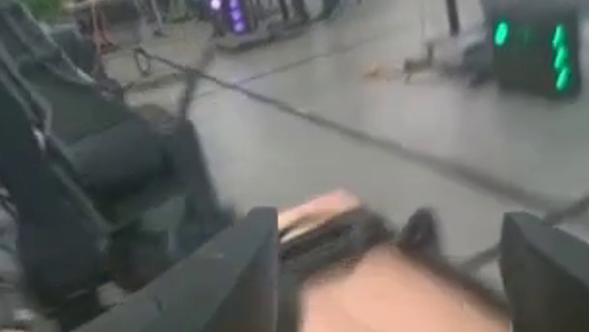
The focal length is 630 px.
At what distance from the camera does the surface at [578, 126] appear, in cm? 289.9 centimetres.
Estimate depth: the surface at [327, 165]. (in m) 3.205 metres.
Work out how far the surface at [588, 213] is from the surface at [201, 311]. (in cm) 242.3 centimetres.
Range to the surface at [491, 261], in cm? 210.0 centimetres.
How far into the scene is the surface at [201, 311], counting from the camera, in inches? 2.8 inches.
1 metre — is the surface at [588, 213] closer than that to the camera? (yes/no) No.
